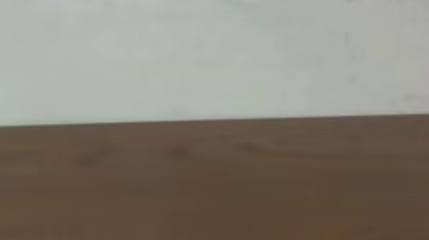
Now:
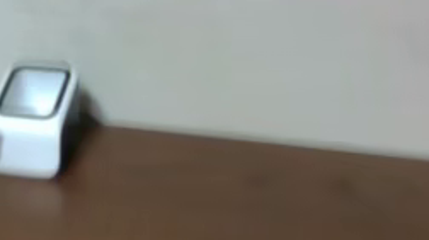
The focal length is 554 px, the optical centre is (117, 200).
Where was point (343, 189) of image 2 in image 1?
[181, 157]
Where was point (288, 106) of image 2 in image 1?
[112, 81]
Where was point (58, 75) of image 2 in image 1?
out of view
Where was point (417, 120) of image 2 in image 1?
[242, 79]
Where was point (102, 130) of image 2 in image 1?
out of view
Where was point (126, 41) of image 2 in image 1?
out of view
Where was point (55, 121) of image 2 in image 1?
out of view
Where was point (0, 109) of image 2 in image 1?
out of view
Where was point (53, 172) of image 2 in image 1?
out of view
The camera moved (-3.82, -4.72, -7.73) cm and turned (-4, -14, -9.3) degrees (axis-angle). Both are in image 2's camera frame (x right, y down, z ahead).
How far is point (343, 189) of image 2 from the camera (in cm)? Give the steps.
In image 1: (181, 157)
Lens distortion: small
With the camera's turn undone = (181, 157) rotated by (4, 14, 9.3) degrees = (336, 137)
Parallax in y = 137 - 189 = -52 px
Pixels from centre = 137 - 200 = -63 px
Depth = (focal length * move down - pixels from centre * move ahead) / parallax = (554 * (-4.72) - (-63) * (-7.73)) / (-52) = (-2614.88 - 486.99) / (-52) = -3101.87 / (-52) = 59.7 cm
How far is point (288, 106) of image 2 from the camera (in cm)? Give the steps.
In image 1: (112, 81)
Lens distortion: small
With the camera's turn undone = (112, 81) rotated by (4, 14, 9.3) degrees = (274, 47)
Parallax in y = 47 - 106 = -59 px
Pixels from centre = 47 - 200 = -153 px
Depth = (focal length * move down - pixels from centre * move ahead) / parallax = (554 * (-4.72) - (-153) * (-7.73)) / (-59) = (-2614.88 - 1182.69) / (-59) = -3797.57 / (-59) = 64.4 cm
